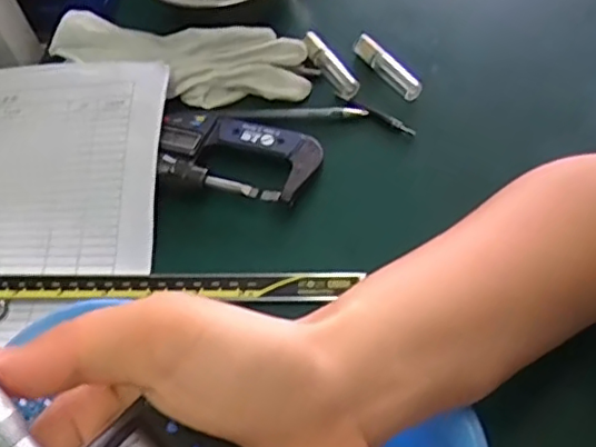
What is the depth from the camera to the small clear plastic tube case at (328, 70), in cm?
45.2
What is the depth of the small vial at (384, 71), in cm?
44.8
